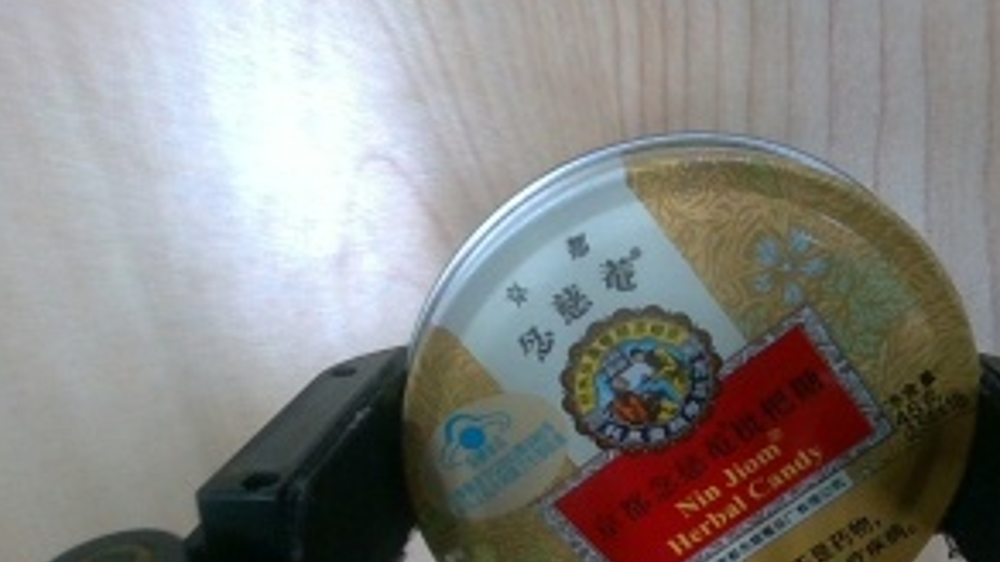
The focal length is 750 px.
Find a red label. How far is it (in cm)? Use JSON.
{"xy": [669, 498], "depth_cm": 8.8}
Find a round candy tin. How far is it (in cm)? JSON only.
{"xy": [693, 358], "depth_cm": 8.2}
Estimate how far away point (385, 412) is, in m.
0.086
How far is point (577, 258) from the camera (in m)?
0.078
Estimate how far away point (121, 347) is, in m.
0.139
